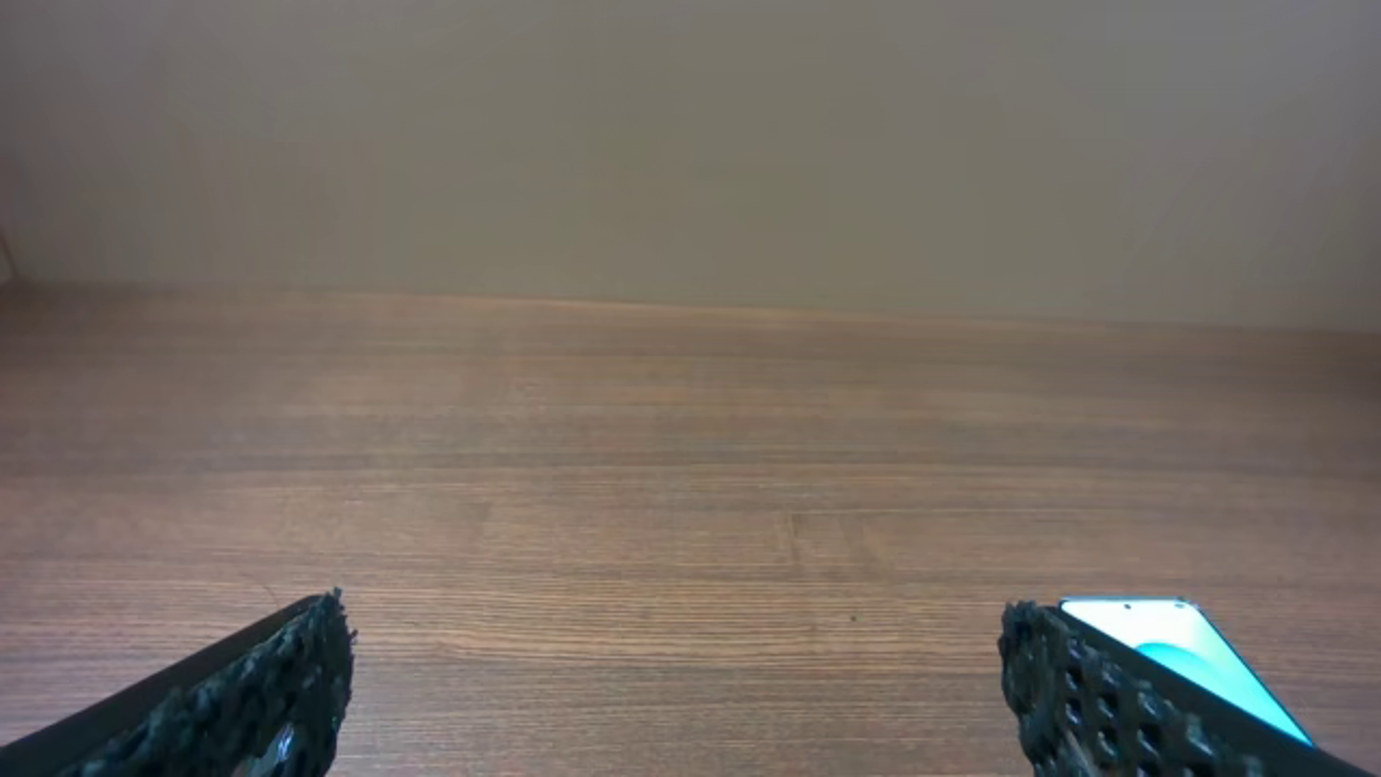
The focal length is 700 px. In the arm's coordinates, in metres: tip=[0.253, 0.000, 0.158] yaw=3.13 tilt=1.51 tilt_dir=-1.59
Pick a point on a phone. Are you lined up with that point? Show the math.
Phone: at (1161, 626)
Where the gripper would land, going straight down: below the picture
Gap right in the picture ~ 0.226 m
Gap up in the picture ~ 0.159 m
Picture right, in the arm's axes = (cos(yaw), sin(yaw)) = (cos(3.13), sin(3.13)) = (-1.000, 0.012)
Picture up, in the arm's axes = (-sin(yaw), cos(yaw)) = (-0.012, -1.000)
Move = gap right * picture right + gap up * picture up = 0.226 * (-1.000, 0.012) + 0.159 * (-0.012, -1.000) = (-0.228, -0.156) m
Goal = tip + move = (0.253, 0.000) + (-0.228, -0.156) = (0.025, -0.156) m
Length of the move = sqrt((-0.228)**2 + (-0.156)**2) = 0.276 m
Lined up (within 0.02 m)? 0.276 >= 0.02, so no
